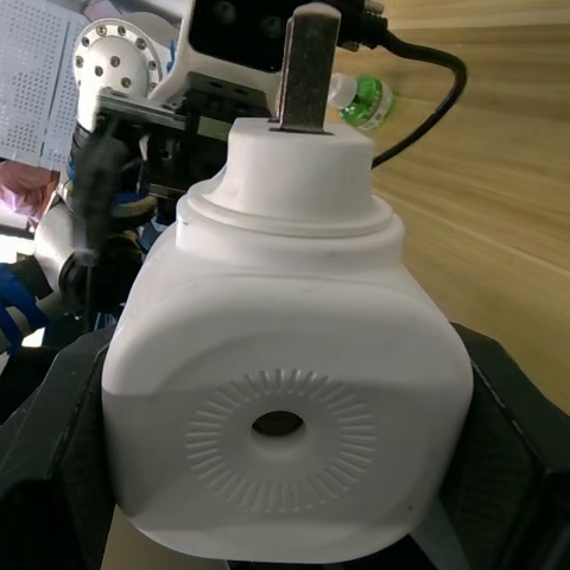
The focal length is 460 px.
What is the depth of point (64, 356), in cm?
7.9
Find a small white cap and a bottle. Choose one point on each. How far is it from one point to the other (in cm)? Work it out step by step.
Small white cap: pixel (343, 86), depth ≈ 38.6 cm
Bottle: pixel (289, 379), depth ≈ 6.6 cm
Difference across the image ≈ 19.8 cm
Depth difference = 38.6 − 6.6 = 32.0 cm
Total distance = √(difference across the image² + depth difference²) = √(19.8² + 32.0²) = 37.6 cm
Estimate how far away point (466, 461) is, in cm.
7.3
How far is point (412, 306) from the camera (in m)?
0.065
